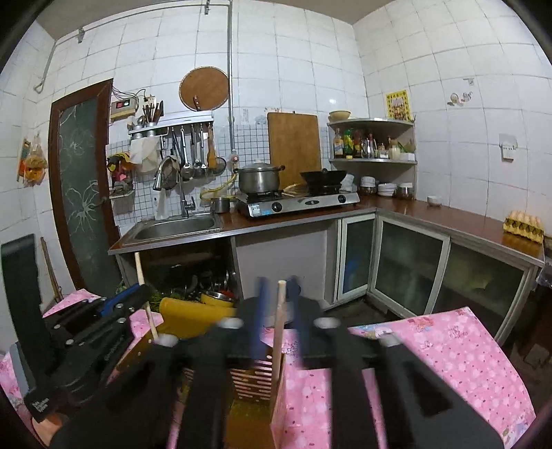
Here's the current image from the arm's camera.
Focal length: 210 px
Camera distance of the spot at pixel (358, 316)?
around 132.1 centimetres
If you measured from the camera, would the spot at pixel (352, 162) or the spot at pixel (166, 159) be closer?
the spot at pixel (166, 159)
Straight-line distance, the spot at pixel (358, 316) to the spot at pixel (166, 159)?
around 159.8 centimetres
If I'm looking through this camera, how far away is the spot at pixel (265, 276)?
around 113.6 centimetres
